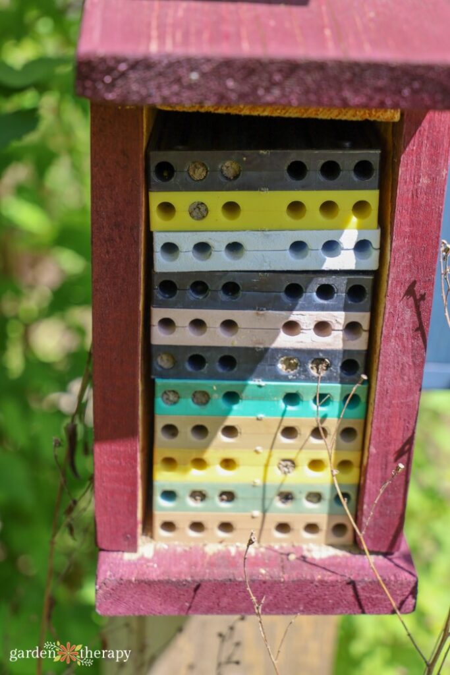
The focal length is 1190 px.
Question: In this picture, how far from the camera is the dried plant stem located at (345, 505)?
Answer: Approximately 0.557 meters.

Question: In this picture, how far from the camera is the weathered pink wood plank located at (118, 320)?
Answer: Approximately 0.543 meters.

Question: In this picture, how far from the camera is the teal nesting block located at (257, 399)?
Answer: Approximately 0.585 meters.

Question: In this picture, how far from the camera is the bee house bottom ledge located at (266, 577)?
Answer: Approximately 0.577 meters.

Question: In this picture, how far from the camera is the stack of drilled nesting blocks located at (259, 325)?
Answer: Approximately 0.568 meters.

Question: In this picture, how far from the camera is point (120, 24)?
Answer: Approximately 0.448 meters.

